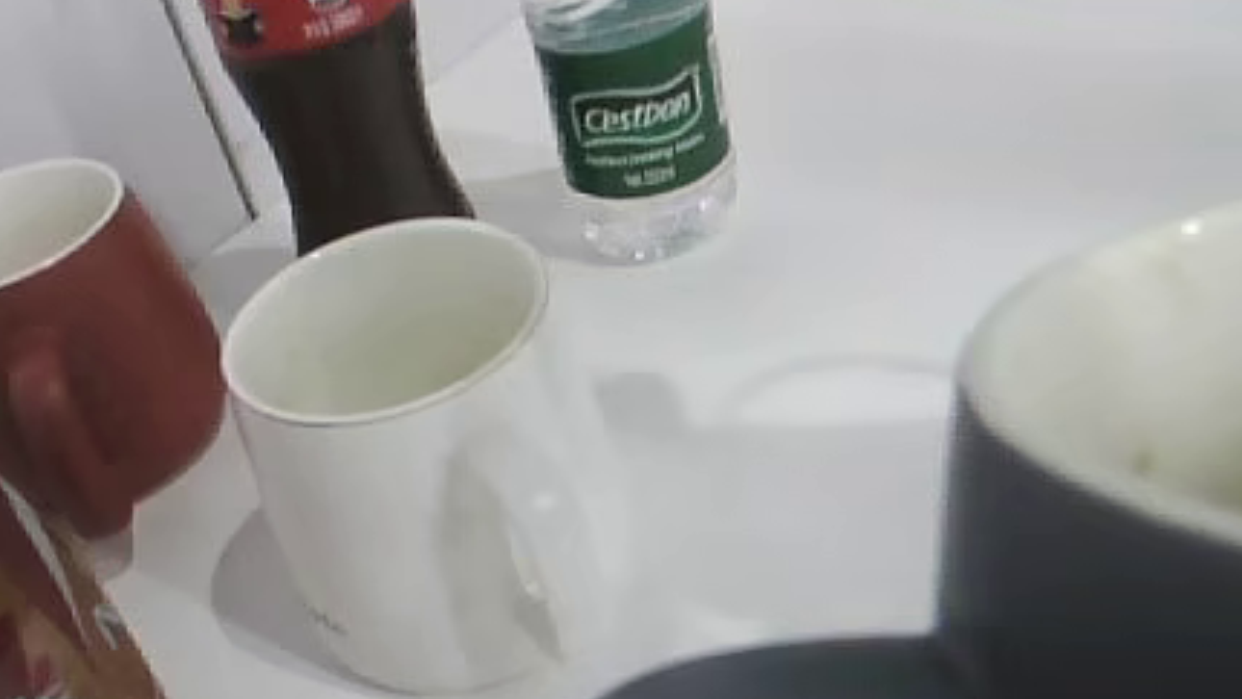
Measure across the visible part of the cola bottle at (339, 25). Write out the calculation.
Physical size: about 5.7 cm
Edge pixels: (224, 58), (410, 5)
Size in pixels = sqrt((410 - 224)^2 + (58 - 5)^2) = 193 px
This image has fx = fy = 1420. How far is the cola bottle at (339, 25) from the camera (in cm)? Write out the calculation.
Distance from the camera = focal length * physical size / size in pixels = 1420 * 5.7 / 193 = 41.9 cm
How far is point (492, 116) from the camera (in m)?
0.61
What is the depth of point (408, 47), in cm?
43.7
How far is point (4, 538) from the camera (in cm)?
29.2
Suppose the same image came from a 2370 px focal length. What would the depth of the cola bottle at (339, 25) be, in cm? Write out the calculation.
Distance from the camera = focal length * physical size / size in pixels = 2370 * 5.7 / 193 = 70.0 cm
